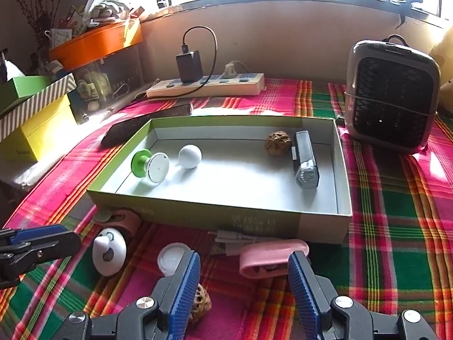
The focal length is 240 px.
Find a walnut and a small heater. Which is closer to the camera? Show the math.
Walnut: pixel (278, 143), depth ≈ 24.7 cm
Small heater: pixel (393, 82), depth ≈ 20.1 cm
Compare the depths: 20.1 < 24.7
Answer: small heater
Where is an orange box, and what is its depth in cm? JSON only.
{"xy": [100, 42], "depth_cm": 39.6}
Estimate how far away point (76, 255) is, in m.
0.19
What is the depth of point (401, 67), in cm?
18.5
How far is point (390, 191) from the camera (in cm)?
21.0
